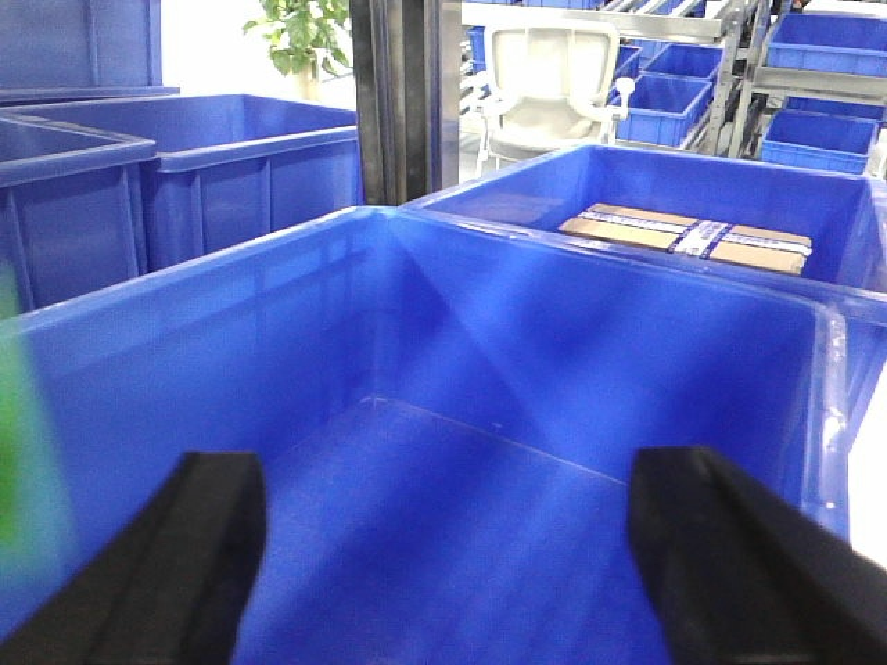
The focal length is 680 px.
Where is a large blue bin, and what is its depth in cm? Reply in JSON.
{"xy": [445, 409], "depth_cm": 52.3}
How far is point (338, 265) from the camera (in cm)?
46.8
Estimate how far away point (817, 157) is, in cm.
259.1
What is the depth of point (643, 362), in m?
0.437
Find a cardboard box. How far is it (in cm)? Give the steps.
Position in the image: (718, 241)
Endpoints: (576, 216), (807, 256)
Size in the image = sqrt((807 - 576)^2 + (256 - 216)^2) = 234 px
Real size: about 24.6 cm
Distance = focal length * real size / size in the image = 680 * 24.6 / 234 = 71.5 cm
